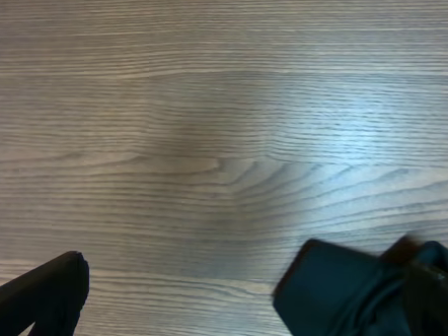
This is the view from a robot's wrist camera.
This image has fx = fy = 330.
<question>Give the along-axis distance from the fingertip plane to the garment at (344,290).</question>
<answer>14.6 cm</answer>
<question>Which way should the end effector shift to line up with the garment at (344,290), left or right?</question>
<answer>right</answer>
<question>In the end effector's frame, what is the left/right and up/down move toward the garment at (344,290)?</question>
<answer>right: 9.0 cm, down: 17.5 cm</answer>
